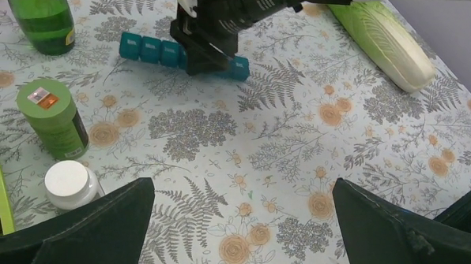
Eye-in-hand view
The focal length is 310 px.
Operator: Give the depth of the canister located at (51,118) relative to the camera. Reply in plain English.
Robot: The camera is 311 millimetres from the canister located at (51,118).
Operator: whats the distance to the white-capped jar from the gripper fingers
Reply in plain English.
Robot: Looks like 230 millimetres.
